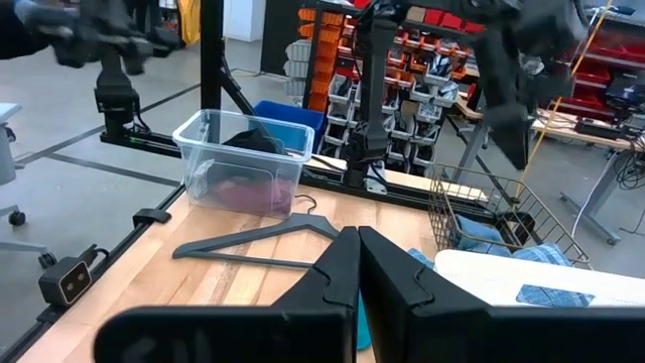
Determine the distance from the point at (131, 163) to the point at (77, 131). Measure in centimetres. 80.1
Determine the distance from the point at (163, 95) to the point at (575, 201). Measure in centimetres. 485.7
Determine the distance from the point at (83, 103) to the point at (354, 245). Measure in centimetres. 438.5
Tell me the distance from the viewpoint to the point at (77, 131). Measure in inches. 117.1
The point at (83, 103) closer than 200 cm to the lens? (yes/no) no
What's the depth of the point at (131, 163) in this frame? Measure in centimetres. 269.3
